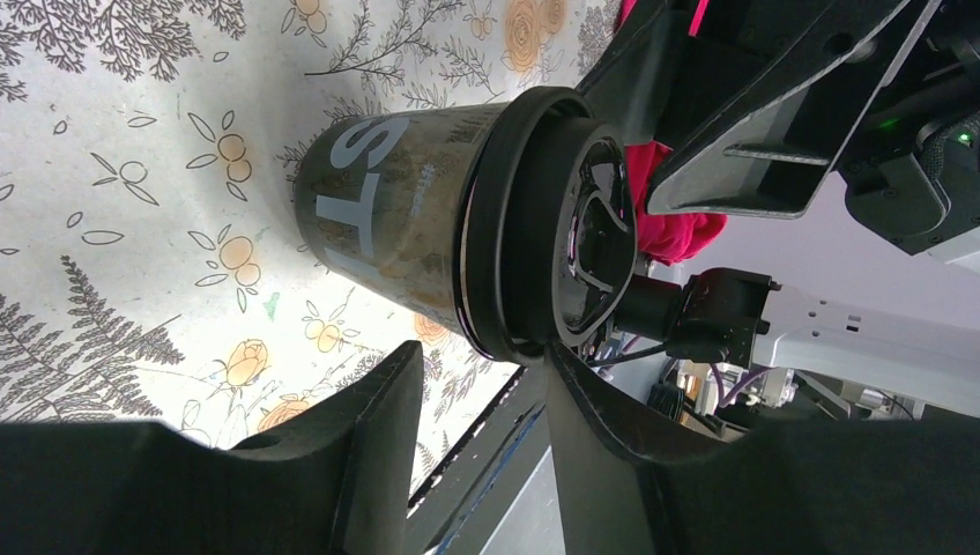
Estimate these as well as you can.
Q: Before grasping the pink cloth at x=675, y=236, does the gripper need to go left?
(A) Yes
(B) No
A: (B)
Q: After a 12cm push forward along its pointing axis, is the end effector still shy of the pink cloth at x=675, y=236?
(A) No
(B) Yes
A: (B)
